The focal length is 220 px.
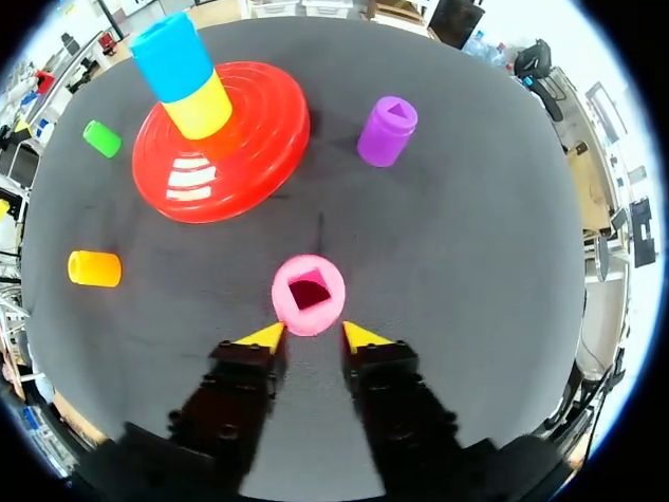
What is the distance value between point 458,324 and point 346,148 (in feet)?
0.58

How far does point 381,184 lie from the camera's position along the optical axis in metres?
0.17

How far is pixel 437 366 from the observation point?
0.16 m

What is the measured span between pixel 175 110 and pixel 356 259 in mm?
169

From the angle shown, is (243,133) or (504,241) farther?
(504,241)

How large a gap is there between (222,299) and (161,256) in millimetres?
68

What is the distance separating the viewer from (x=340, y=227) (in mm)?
163

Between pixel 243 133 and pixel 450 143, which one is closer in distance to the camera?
pixel 243 133

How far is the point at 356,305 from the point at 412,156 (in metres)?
0.14

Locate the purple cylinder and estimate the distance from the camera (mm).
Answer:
[387, 130], 128 mm

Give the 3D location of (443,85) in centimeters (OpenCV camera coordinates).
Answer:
(14.2, -20.7, 19.9)

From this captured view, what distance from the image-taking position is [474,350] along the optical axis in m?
0.17

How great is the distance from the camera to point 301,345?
151mm

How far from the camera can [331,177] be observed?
166 mm

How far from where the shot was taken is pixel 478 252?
0.17m

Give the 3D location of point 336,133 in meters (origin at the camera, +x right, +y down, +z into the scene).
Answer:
(0.003, -0.099, 0.171)

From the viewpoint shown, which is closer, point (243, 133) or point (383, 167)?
point (243, 133)

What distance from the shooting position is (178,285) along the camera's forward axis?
0.14 m
